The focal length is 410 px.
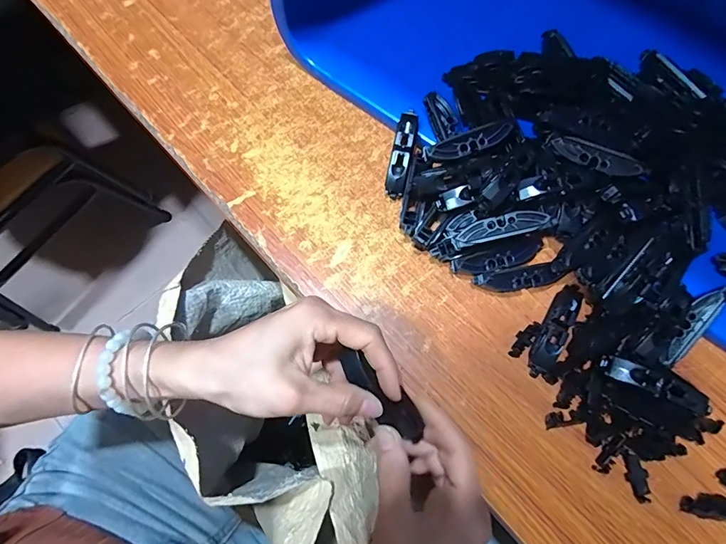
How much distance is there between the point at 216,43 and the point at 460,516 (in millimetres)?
457

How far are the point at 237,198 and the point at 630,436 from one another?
0.374 meters

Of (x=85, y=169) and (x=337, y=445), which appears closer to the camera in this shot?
(x=337, y=445)

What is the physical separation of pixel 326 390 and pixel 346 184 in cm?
21.0

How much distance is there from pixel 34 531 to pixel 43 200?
56.5 centimetres

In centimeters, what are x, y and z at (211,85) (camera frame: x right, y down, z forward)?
(-14.8, -18.1, 40.1)

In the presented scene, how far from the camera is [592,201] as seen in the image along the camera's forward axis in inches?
13.36

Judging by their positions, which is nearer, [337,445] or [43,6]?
[337,445]

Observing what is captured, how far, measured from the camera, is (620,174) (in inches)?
13.05

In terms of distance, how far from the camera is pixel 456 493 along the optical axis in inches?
8.85

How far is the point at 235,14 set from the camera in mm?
430

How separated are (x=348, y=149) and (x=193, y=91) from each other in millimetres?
161

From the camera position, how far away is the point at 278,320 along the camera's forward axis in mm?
226

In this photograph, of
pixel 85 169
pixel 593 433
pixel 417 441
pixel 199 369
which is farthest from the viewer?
pixel 85 169

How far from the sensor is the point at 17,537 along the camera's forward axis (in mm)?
308

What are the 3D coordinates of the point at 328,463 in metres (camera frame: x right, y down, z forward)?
(-0.028, 0.154, 0.333)

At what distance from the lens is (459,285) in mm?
352

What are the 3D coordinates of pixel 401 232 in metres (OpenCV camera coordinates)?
(0.034, -0.035, 0.363)

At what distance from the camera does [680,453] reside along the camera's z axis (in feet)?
1.015

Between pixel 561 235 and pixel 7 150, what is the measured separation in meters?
0.718

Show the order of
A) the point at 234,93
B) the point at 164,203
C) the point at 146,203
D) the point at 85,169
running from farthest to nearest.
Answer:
the point at 164,203 → the point at 146,203 → the point at 85,169 → the point at 234,93

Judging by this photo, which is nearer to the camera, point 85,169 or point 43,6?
point 43,6

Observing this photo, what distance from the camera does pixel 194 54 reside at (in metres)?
0.411
